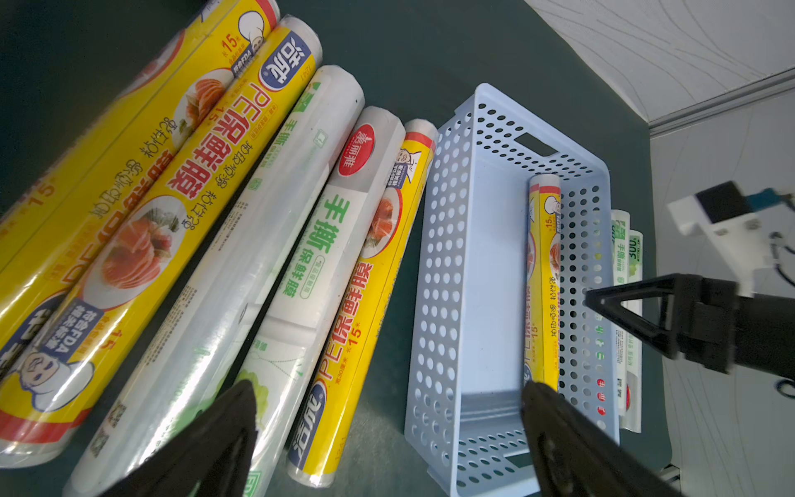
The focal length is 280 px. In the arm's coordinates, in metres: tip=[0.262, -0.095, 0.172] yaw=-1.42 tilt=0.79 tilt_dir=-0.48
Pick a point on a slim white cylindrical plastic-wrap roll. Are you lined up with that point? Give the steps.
Slim white cylindrical plastic-wrap roll: pixel (178, 377)
Spot straight below the gripper: (306, 339)
Error right in the image ≈ -0.072 m
Error up in the image ≈ -0.013 m
Image right, in the arm's axes = (cos(yaw), sin(yaw)) = (cos(-1.42), sin(-1.42)) = (0.150, -0.989)
Image up, in the arm's axes = (-sin(yaw), cos(yaw)) = (0.989, 0.150)
Move = error right · image right + error up · image up = -0.072 · (0.150, -0.989) + (-0.013) · (0.989, 0.150) = (-0.024, 0.069) m
Goal = tip + move = (0.262, -0.095) + (-0.024, 0.069) = (0.238, -0.026) m
Length of the move = √((-0.024)² + 0.069²) = 0.073 m
Lined up (within 0.02 m)? 0.073 ≥ 0.02, so no
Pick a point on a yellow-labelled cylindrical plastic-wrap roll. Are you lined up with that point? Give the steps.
Yellow-labelled cylindrical plastic-wrap roll: pixel (73, 351)
Spot straight below the gripper: (306, 339)
Error right in the image ≈ -0.118 m
Error up in the image ≈ 0.004 m
Image right, in the arm's axes = (cos(yaw), sin(yaw)) = (cos(-1.42), sin(-1.42)) = (0.150, -0.989)
Image up, in the arm's axes = (-sin(yaw), cos(yaw)) = (0.989, 0.150)
Move = error right · image right + error up · image up = -0.118 · (0.150, -0.989) + 0.004 · (0.989, 0.150) = (-0.014, 0.117) m
Goal = tip + move = (0.262, -0.095) + (-0.014, 0.117) = (0.248, 0.022) m
Length of the move = √((-0.014)² + 0.117²) = 0.118 m
Lined up (within 0.02 m)? 0.118 ≥ 0.02, so no
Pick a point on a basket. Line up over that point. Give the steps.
Basket: pixel (481, 351)
Spot straight below the gripper: (306, 339)
Error right in the image ≈ 0.219 m
Error up in the image ≈ -0.039 m
Image right, in the arm's axes = (cos(yaw), sin(yaw)) = (cos(-1.42), sin(-1.42)) = (0.150, -0.989)
Image up, in the arm's axes = (-sin(yaw), cos(yaw)) = (0.989, 0.150)
Move = error right · image right + error up · image up = 0.219 · (0.150, -0.989) + (-0.039) · (0.989, 0.150) = (-0.006, -0.222) m
Goal = tip + move = (0.262, -0.095) + (-0.006, -0.222) = (0.256, -0.317) m
Length of the move = √((-0.006)² + (-0.222)²) = 0.222 m
Lined up already (within 0.02 m)? 0.222 ≥ 0.02, so no
